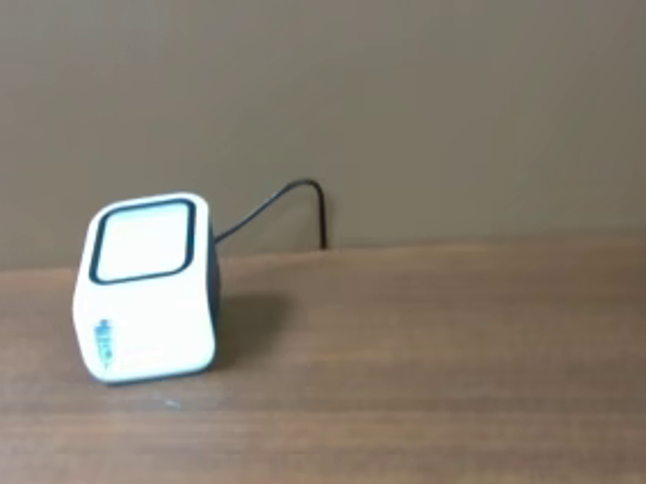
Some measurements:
Is the white barcode scanner at [144, 304] small enough across to fit a 70 mm opening? Write 1 for yes and 0 for no.
=> 0
what is distance of the white barcode scanner at [144, 304] to the camera
(in mm) Number only.
=> 475
